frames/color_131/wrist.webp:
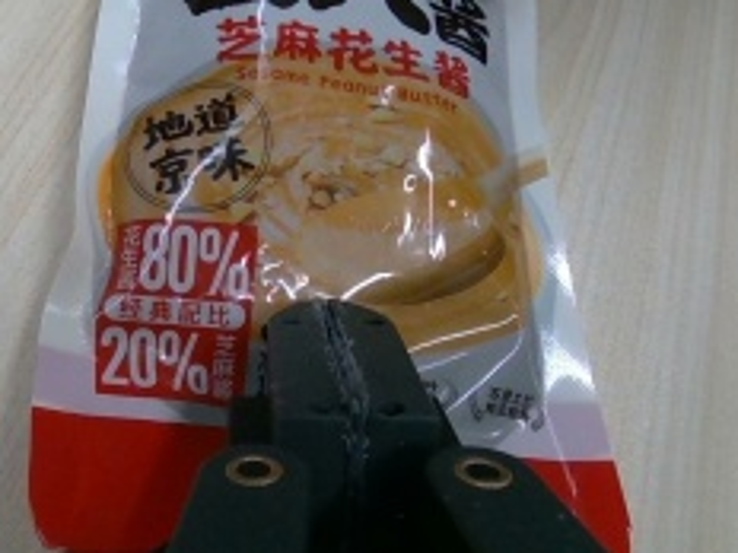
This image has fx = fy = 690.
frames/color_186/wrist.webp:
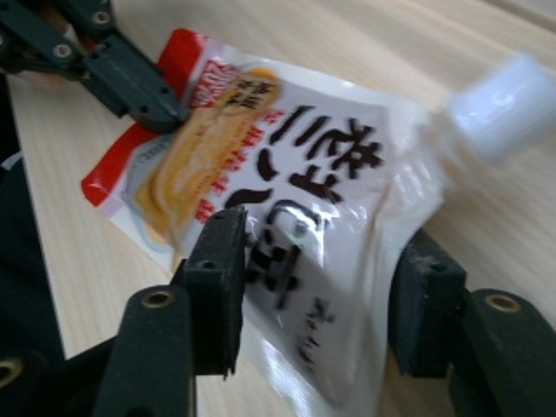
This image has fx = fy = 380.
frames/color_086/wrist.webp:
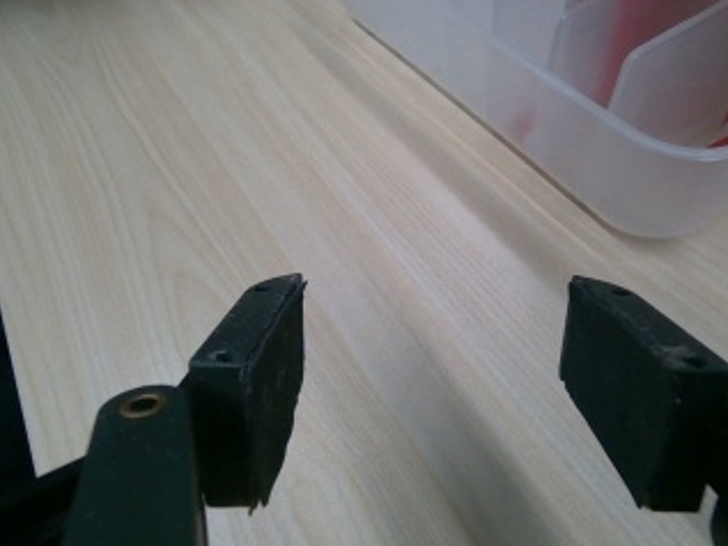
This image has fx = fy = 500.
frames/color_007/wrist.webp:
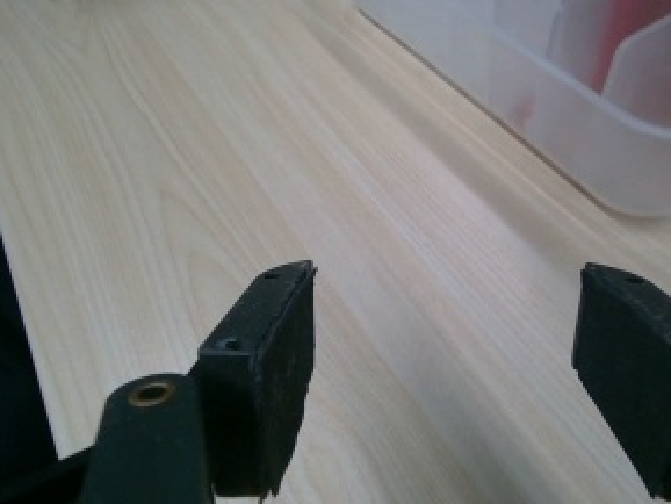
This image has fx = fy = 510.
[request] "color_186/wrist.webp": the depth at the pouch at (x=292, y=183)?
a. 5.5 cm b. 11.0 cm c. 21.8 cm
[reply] b.
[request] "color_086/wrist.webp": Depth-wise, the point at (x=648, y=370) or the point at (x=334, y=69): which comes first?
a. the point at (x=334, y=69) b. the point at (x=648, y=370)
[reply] b.
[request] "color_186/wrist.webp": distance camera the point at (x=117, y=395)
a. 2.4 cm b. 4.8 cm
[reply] b.
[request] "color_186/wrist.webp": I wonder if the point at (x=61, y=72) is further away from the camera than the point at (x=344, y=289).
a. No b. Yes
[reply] b.
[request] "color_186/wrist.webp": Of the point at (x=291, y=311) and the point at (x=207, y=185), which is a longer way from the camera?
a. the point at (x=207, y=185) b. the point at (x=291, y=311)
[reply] a.
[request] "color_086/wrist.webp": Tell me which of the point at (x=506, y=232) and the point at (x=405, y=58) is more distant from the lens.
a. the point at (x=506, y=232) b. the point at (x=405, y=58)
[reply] b.
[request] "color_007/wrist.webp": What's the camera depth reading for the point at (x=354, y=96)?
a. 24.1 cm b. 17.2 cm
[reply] a.
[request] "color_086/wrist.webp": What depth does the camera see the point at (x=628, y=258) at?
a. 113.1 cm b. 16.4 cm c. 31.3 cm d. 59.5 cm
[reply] b.
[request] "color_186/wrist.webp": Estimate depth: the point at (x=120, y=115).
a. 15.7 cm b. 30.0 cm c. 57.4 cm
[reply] a.
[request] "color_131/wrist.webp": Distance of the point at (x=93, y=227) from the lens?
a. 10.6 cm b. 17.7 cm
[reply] a.
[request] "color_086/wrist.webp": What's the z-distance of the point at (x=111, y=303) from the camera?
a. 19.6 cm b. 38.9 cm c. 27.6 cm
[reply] a.
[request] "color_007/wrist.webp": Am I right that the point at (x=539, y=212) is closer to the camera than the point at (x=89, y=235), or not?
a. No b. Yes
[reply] b.
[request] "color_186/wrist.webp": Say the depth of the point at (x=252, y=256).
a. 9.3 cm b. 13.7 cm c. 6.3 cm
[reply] a.
